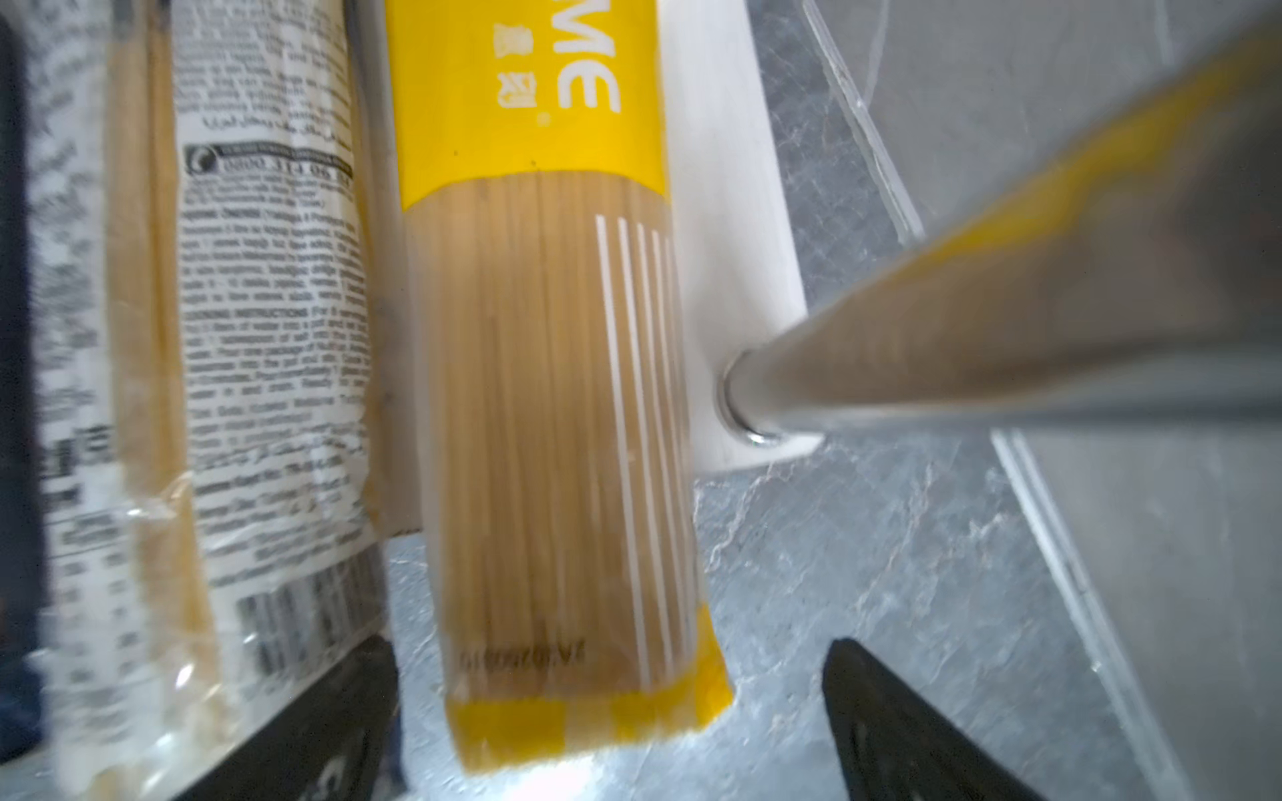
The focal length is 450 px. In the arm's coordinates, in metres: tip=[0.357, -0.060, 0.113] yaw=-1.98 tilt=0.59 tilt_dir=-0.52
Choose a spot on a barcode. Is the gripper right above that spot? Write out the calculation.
Barcode: at (304, 621)
Where the gripper would land: (608, 655)
Offset right in the picture ≈ -0.067 m
Offset up in the picture ≈ 0.006 m
Picture right, in the arm's axes = (cos(yaw), sin(yaw)) = (cos(-1.98), sin(-1.98)) = (-0.398, -0.917)
Picture up, in the arm's axes = (-sin(yaw), cos(yaw)) = (0.917, -0.398)
Move = offset right × picture right + offset up × picture up = -0.067 × (-0.398, -0.917) + 0.006 × (0.917, -0.398) = (0.032, 0.059) m
Target = tip + move = (0.357, -0.060) + (0.032, 0.059) = (0.389, -0.001) m
Distance to move = √(0.032² + 0.059²) = 0.067 m
Lined up (within 0.02 m)? 0.067 ≥ 0.02, so no
